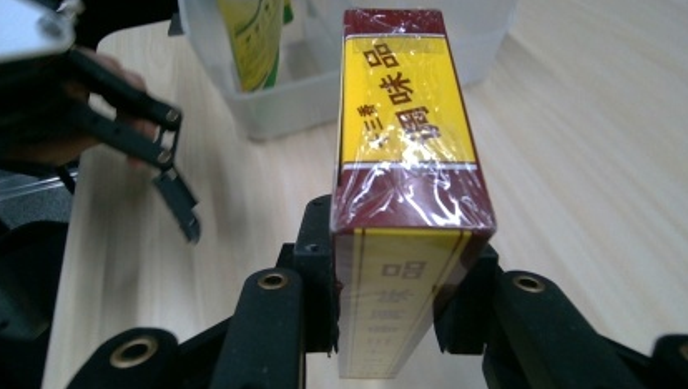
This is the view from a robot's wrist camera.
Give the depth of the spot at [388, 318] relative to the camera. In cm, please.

Roughly 7.7 centimeters from the viewpoint.

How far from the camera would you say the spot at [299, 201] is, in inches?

About 9.7 inches.

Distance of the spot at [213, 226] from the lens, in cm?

23.9 centimeters or so.

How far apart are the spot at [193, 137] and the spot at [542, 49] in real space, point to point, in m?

Looks like 0.324 meters.

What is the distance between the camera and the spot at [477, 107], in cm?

The camera is 29.5 centimeters from the spot at [477, 107].

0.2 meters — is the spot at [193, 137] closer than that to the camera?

Nope.

